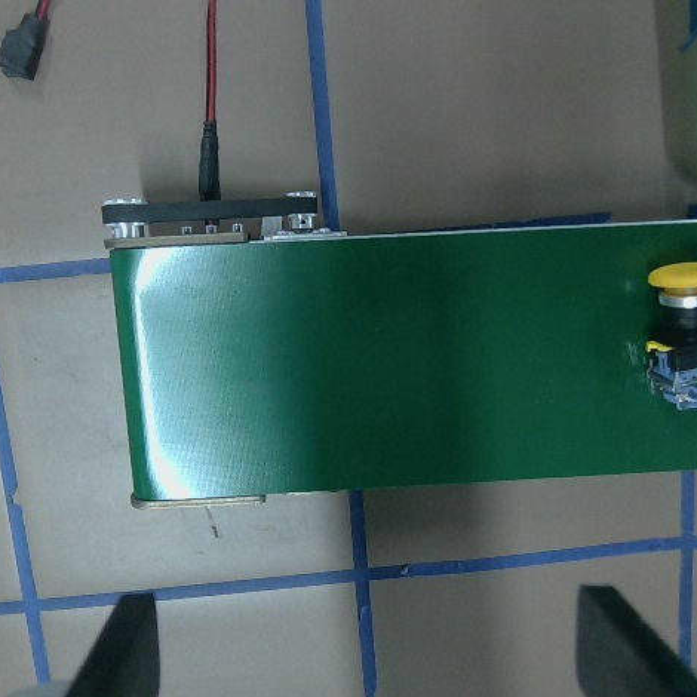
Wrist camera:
### Across and up/down, how far is the yellow button @ column 684, row 275 from where the TCP is pointing?
19.5 centimetres right, then 7.8 centimetres up.

### Along the approach direction, how far must the gripper still advance to reach the yellow button @ column 684, row 275?
Approx. 23.4 centimetres.

